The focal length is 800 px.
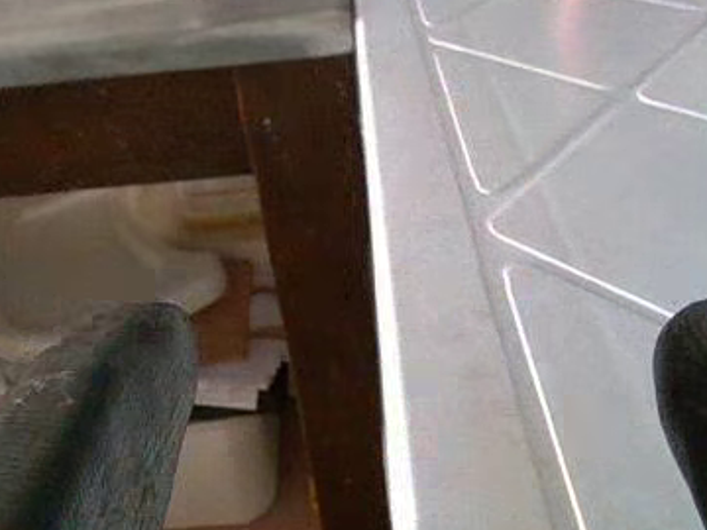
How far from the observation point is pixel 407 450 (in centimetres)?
15.7

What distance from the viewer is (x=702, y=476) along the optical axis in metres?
0.088

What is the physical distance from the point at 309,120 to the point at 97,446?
0.367 m

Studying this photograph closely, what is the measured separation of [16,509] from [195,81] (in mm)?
369

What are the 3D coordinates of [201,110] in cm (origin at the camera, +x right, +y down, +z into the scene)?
(-8.0, -8.1, 42.2)

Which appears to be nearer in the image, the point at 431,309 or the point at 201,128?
the point at 431,309

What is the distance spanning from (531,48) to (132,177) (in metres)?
0.239

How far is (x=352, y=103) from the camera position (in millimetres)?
418

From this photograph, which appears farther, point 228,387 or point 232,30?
point 228,387

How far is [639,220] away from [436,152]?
74 millimetres

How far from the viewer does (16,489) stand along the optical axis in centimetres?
6.3

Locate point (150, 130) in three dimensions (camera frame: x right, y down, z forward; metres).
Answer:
(-0.108, -0.072, 0.430)

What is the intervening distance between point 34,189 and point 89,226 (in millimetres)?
580

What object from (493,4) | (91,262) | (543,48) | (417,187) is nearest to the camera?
(417,187)

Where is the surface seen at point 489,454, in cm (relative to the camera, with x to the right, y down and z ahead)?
(2.6, 3.7, 15.2)

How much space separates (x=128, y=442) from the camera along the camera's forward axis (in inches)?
3.10

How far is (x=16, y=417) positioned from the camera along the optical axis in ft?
0.231

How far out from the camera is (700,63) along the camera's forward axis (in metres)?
0.308

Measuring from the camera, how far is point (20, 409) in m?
0.072

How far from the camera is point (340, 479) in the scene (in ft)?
2.080

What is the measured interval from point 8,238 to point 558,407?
98.3 cm

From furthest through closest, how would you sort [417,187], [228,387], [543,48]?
1. [228,387]
2. [543,48]
3. [417,187]

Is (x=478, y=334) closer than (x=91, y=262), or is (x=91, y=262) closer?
(x=478, y=334)
